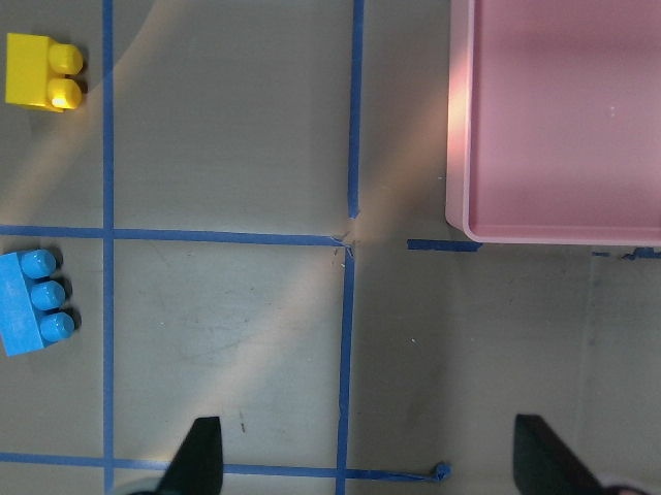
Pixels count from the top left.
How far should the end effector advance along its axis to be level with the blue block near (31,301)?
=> 28.8 centimetres
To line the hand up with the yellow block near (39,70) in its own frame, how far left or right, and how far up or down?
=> Left: 27.8 centimetres; up: 18.7 centimetres
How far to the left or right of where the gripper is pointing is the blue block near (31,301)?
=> Left: 30.0 centimetres
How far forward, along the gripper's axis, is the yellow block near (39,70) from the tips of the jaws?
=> 28.9 centimetres
